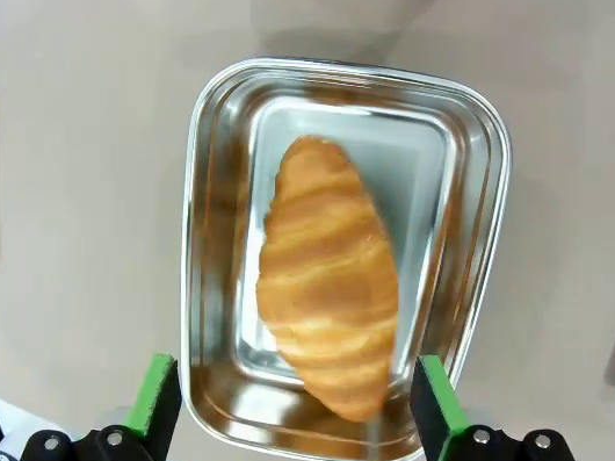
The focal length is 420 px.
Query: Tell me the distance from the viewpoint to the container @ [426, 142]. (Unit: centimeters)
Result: In this image, the depth of the container @ [426, 142] is roughly 19.5 cm.
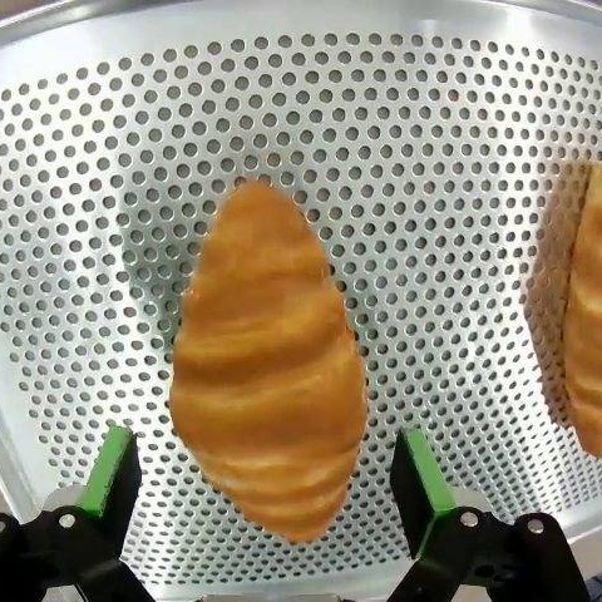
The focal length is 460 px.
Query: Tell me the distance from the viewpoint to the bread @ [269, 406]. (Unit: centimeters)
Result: In this image, the depth of the bread @ [269, 406] is roughly 13.4 cm.
